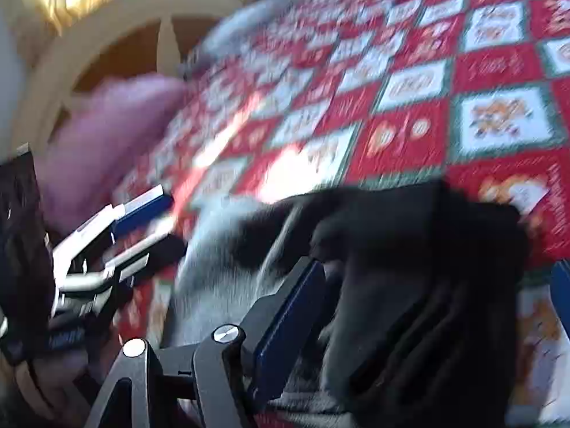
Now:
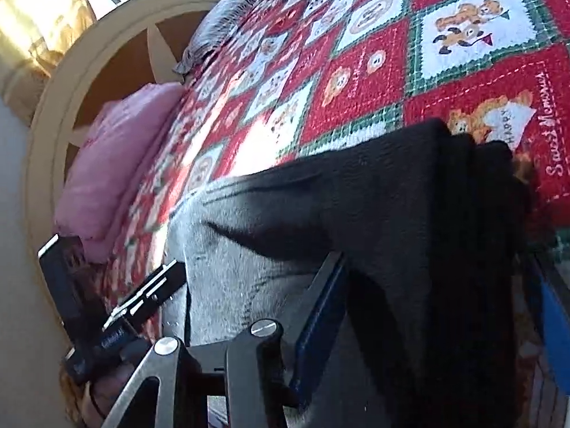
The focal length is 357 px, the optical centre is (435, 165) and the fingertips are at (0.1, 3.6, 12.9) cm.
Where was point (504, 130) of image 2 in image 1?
[522, 199]
